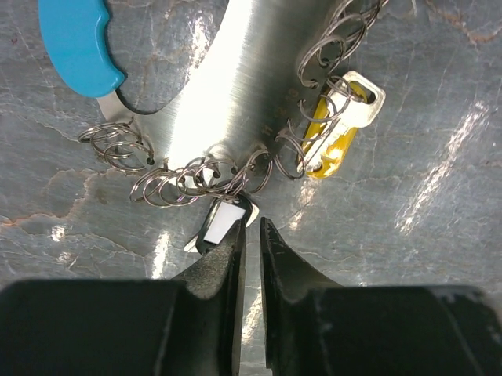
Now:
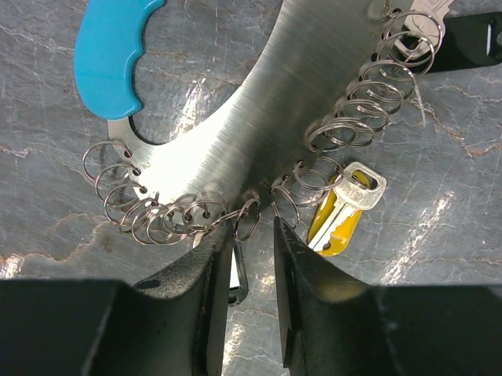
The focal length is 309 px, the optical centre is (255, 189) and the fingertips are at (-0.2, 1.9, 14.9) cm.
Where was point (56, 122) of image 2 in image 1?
[16, 78]
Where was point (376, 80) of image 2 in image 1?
out of view
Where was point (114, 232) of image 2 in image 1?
[104, 184]
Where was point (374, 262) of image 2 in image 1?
[372, 181]
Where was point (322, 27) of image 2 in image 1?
out of view
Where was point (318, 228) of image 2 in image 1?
[308, 148]
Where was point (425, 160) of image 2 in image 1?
[420, 58]
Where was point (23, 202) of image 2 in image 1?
[12, 166]
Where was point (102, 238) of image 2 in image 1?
[94, 191]
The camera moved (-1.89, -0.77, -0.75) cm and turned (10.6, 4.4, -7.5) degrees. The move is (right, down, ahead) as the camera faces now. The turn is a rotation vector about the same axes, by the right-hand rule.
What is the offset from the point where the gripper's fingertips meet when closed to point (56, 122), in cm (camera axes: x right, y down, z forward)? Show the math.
In image 1: (16, 78)
Lens distortion: small
Corrected for the turn = (16, 78) rotated by (-10.6, -4.4, 7.5) degrees = (5, 103)
Parallax in x = 5 − 56 = -51 px
Pixels from centre = 5 − 255 = -250 px
Depth = (focal length × move right − pixels from centre × move ahead) / parallax = (309 × (-1.89) − (-250) × (-0.75)) / (-51) = (-584.01 − 187.5) / (-51) = -771.51 / (-51) = 15.1 cm
Right of the camera ≈ -9.9 cm
Down from the camera ≈ -3.3 cm
From the fingertips = (right, down, depth) − fingertips = (-9.9, -3.3, 15.1) − (-0.2, 1.9, 14.9) = (-9.7, -5.2, 0.2) cm
Would closing now pinch that exact spot? no
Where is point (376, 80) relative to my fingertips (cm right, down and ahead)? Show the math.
In image 1: out of view, so can't triangulate
Depth ≈ 14.0 cm
Right of the camera = (x − centre x) × depth / focal length = (376 − 255) × 14.0 / 309 = 5.5 cm
Down from the camera = (y − centre y) × depth / focal length = (80 − 189) × 14.0 / 309 = -4.9 cm
From the fingertips = (right, down, depth) − fingertips = (5.5, -4.9, 14.0) − (-0.2, 1.9, 14.9) = (5.7, -6.8, -0.9) cm
Would closing now pinch that exact spot? no
